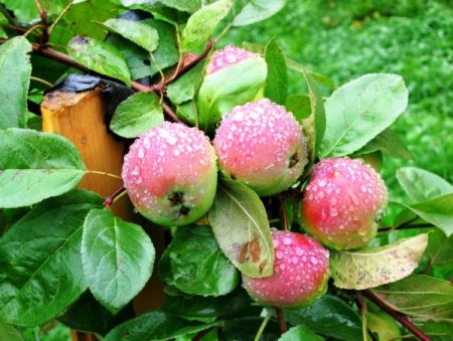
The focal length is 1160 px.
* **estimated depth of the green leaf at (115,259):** 67 cm
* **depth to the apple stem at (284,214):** 72 cm
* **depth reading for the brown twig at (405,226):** 82 cm
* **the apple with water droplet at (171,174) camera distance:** 67 cm
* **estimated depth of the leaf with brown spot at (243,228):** 69 cm
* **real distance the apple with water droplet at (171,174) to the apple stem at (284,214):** 9 cm
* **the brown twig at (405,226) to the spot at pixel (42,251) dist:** 26 cm
